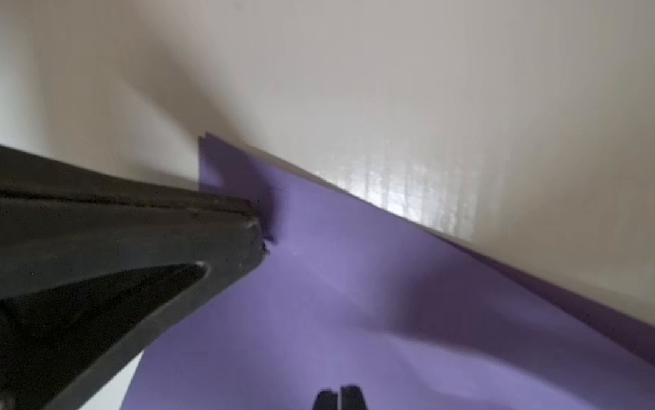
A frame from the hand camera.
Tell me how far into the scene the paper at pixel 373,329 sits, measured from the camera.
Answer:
11.1cm
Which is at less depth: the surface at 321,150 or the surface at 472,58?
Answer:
the surface at 472,58
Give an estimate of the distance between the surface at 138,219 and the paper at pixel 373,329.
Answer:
6.4cm
